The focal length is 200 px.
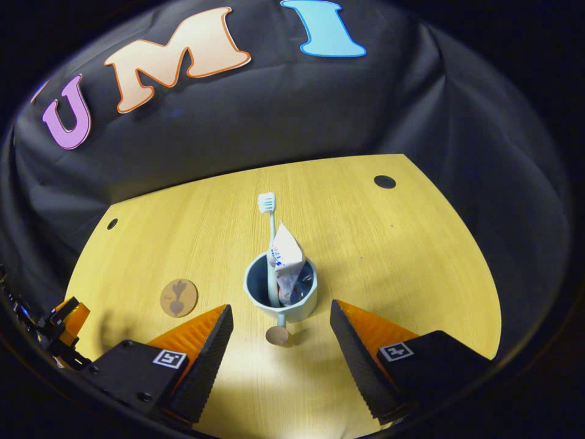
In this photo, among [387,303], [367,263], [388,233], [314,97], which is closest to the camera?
[387,303]

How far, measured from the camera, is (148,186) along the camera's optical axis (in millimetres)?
507

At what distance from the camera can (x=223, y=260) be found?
1.052ft

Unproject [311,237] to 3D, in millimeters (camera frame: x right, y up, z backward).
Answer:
(34, -35, -338)

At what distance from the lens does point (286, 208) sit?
1.306 ft

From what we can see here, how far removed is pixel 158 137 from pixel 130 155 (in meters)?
0.127

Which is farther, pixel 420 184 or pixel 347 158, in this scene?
pixel 347 158

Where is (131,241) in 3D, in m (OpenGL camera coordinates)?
(-0.409, -0.062, -0.375)

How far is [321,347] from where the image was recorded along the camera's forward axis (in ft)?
0.668

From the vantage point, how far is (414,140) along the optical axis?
0.496 metres

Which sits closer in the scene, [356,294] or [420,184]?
[356,294]

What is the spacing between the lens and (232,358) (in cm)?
19.8

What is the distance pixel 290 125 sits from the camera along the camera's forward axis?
0.455m

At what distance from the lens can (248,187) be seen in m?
0.465

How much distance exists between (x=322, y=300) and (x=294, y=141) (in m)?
0.439

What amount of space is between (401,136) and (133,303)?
33.47 inches

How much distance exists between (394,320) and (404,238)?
6.47 inches
